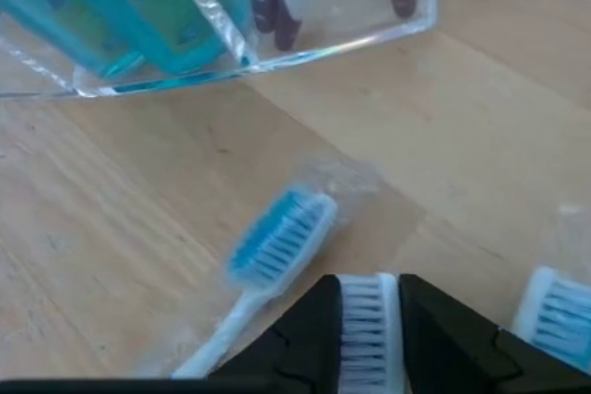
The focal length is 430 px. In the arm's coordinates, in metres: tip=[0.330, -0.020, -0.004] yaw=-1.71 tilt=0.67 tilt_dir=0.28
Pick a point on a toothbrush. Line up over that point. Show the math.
Toothbrush: at (370, 346)
Spot straight below the gripper: (368, 289)
Gap right in the picture ≈ 0.003 m
Gap up in the picture ≈ -0.013 m
Picture right, in the arm's axes = (cos(yaw), sin(yaw)) = (cos(-1.71), sin(-1.71)) = (-0.139, -0.990)
Picture up, in the arm's axes = (-sin(yaw), cos(yaw)) = (0.990, -0.139)
Move = gap right × picture right + gap up × picture up = 0.003 × (-0.139, -0.990) + (-0.013) × (0.990, -0.139) = (-0.013, -0.001) m
Target = tip + move = (0.330, -0.020) + (-0.013, -0.001) = (0.317, -0.021) m
Distance to move = √((-0.013)² + (-0.001)²) = 0.013 m
Lined up before moving (within 0.02 m)? 0.013 < 0.02, so yes
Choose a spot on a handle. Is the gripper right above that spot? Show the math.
Handle: at (196, 368)
Spot straight below the gripper: (368, 289)
Gap right in the picture ≈ -0.046 m
Gap up in the picture ≈ -0.020 m
Picture right, in the arm's axes = (cos(yaw), sin(yaw)) = (cos(-1.71), sin(-1.71)) = (-0.139, -0.990)
Picture up, in the arm's axes = (-sin(yaw), cos(yaw)) = (0.990, -0.139)
Move = gap right × picture right + gap up × picture up = -0.046 × (-0.139, -0.990) + (-0.020) × (0.990, -0.139) = (-0.013, 0.048) m
Target = tip + move = (0.330, -0.020) + (-0.013, 0.048) = (0.317, 0.028) m
Distance to move = √((-0.013)² + 0.048²) = 0.050 m
Lined up (within 0.02 m)? 0.050 ≥ 0.02, so no
